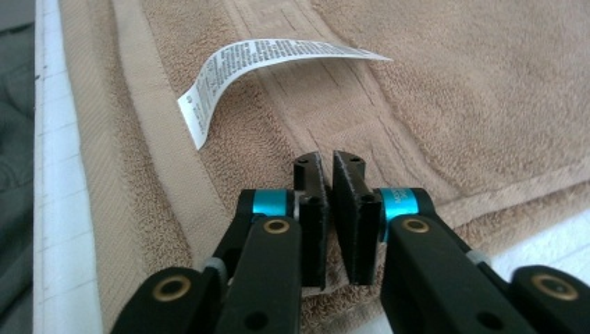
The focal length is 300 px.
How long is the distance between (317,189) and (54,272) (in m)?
0.10

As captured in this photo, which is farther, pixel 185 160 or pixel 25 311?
pixel 25 311

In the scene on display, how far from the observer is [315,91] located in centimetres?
17.1

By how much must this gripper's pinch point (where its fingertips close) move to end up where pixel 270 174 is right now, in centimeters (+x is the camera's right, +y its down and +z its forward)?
(-1.9, -0.5, 1.7)

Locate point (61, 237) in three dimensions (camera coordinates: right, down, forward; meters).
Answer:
(-0.091, 0.027, 0.117)

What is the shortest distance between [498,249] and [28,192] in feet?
0.95

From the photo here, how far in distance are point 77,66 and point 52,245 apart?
101mm

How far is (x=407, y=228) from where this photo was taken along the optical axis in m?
0.07

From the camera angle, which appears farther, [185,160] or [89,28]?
[89,28]

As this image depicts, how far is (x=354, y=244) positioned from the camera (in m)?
0.08

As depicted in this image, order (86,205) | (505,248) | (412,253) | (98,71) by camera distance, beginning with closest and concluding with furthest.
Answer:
(412,253) → (505,248) → (86,205) → (98,71)

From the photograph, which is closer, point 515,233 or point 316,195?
point 316,195

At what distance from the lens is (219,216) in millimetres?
110

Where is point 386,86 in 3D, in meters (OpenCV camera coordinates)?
(0.053, -0.046, 0.172)

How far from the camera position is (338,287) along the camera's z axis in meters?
0.10

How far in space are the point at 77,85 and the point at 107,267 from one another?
10.1cm

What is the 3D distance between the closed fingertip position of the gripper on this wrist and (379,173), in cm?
2.8

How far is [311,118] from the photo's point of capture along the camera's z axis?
163mm

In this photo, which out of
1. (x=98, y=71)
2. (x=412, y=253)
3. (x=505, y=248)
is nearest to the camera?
(x=412, y=253)

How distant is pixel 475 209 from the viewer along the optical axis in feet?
0.34

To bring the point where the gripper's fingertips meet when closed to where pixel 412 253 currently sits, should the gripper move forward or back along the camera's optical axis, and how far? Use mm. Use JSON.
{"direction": "back", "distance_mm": 49}

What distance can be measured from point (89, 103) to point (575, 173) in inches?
8.62

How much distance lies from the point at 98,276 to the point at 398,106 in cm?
15.8

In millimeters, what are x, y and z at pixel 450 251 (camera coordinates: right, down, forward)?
(33, 18, 64)

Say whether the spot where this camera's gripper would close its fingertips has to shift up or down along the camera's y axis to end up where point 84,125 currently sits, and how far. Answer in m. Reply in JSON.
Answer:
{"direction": "up", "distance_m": 0.028}

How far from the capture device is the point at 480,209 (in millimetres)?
107

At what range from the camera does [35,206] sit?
0.410 feet
